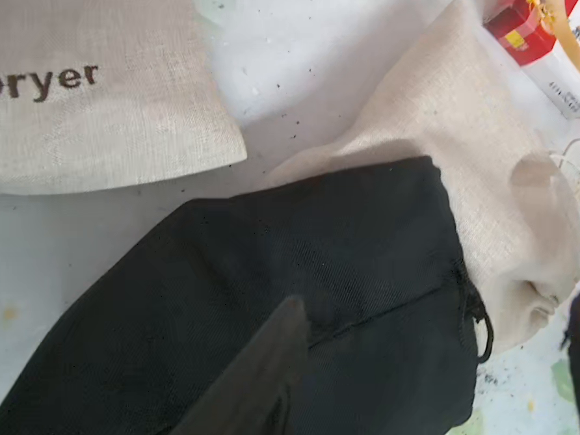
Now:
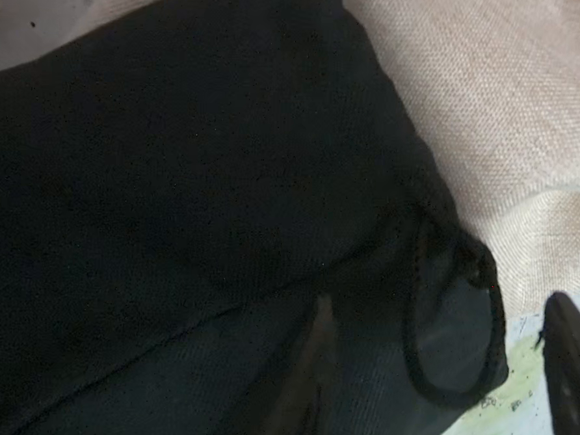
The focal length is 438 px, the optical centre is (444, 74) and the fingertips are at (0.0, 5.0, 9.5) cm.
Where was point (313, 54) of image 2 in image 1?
[426, 201]
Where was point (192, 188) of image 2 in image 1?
[358, 256]
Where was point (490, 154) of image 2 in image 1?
[486, 252]
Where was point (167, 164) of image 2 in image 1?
[348, 244]
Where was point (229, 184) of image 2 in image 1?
[375, 255]
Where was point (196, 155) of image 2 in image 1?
[361, 241]
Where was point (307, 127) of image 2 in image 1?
[412, 232]
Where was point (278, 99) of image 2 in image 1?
[401, 218]
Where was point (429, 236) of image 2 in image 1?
[457, 290]
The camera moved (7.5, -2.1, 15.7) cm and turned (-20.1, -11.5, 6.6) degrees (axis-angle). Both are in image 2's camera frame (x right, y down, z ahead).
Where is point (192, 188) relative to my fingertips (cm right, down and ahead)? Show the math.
Match in image 1: (358, 256)
Lens distortion: small
With the camera's turn undone = (358, 256) rotated by (20.1, 11.5, -6.6) degrees = (462, 94)
Disparity in x = 462 - 192 = 270 px
Pixels from centre = 462 - 444 = 18 px
Depth = (focal length × move right - pixels from centre × move ahead) / disparity = (438 × 7.5 - 18 × 15.7) / 270 = (3285 - 282.6) / 270 = 3002.4 / 270 = 11.1 cm
Right of the camera ≈ -6.4 cm
Down from the camera ≈ 2.7 cm
From the fingertips = (right, down, depth) - fingertips = (-6.4, 2.7, 11.1) - (0.0, 5.0, 9.5) = (-6.4, -2.3, 1.6) cm
Between the fingers? no
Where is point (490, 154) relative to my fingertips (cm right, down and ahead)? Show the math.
Match in image 1: (486, 252)
Lens distortion: small
With the camera's turn undone = (486, 252) rotated by (20.1, 11.5, -6.6) degrees = (583, 82)
Disparity in x = 583 - 490 = 93 px
Pixels from centre = 583 - 444 = 139 px
Depth = (focal length × move right - pixels from centre × move ahead) / disparity = (438 × 7.5 - 139 × 15.7) / 93 = (3285 - 2182.3) / 93 = 1102.7 / 93 = 11.9 cm
Right of the camera ≈ 1.2 cm
Down from the camera ≈ 2.0 cm
From the fingertips = (right, down, depth) - fingertips = (1.2, 2.0, 11.9) - (0.0, 5.0, 9.5) = (1.2, -3.0, 2.4) cm
Between the fingers? no
